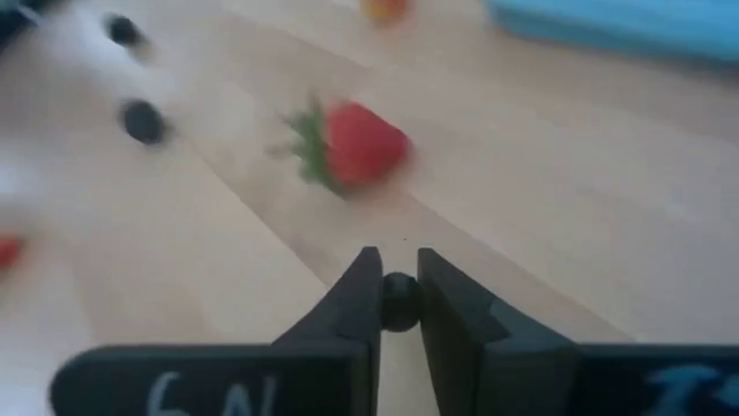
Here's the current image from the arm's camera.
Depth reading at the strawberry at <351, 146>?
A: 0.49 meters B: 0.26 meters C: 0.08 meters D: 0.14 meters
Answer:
D: 0.14 meters
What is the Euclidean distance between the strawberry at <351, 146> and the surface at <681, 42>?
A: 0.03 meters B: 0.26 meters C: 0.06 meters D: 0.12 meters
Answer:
D: 0.12 meters
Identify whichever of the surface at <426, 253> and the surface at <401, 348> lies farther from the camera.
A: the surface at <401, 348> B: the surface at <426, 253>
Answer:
A: the surface at <401, 348>
